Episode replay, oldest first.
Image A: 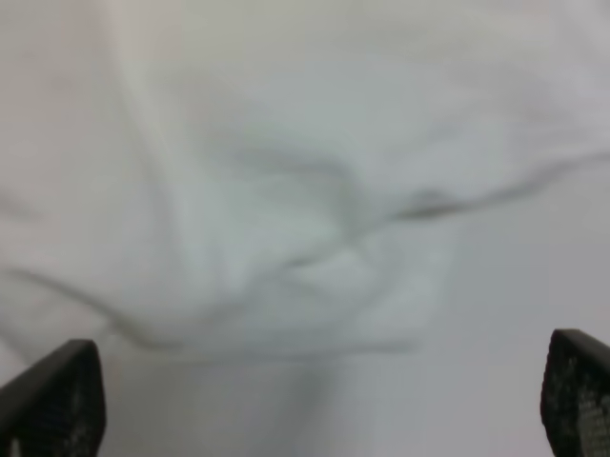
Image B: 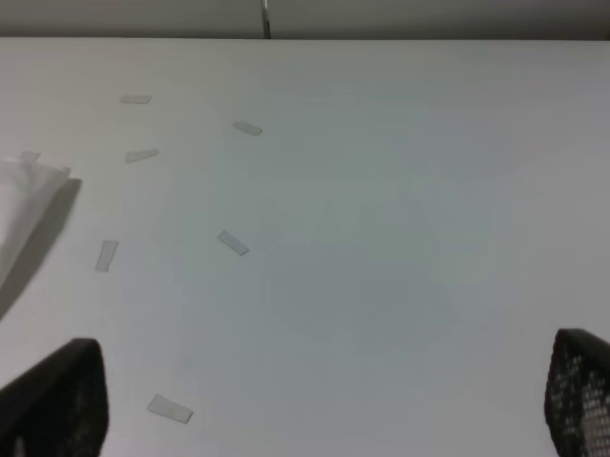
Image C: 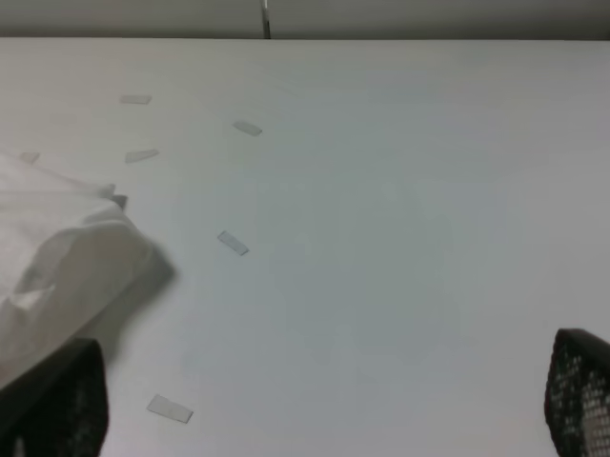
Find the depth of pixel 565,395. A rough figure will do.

11 cm

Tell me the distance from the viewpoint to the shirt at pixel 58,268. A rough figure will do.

36 cm

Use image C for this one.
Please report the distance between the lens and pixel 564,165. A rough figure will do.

50 cm

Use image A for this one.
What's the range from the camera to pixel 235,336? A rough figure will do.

19 cm

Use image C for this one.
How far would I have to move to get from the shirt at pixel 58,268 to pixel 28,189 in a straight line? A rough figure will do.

12 cm

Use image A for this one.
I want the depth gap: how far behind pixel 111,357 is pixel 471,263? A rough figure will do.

3 cm

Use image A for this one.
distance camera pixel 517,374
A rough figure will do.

25 cm

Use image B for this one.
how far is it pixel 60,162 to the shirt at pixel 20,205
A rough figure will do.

6 cm

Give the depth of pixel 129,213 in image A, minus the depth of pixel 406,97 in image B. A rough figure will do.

-40 cm

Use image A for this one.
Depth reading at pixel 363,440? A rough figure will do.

22 cm

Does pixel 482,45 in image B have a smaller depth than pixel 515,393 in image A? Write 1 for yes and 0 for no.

0

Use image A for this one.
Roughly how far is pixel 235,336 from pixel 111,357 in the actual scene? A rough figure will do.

4 cm

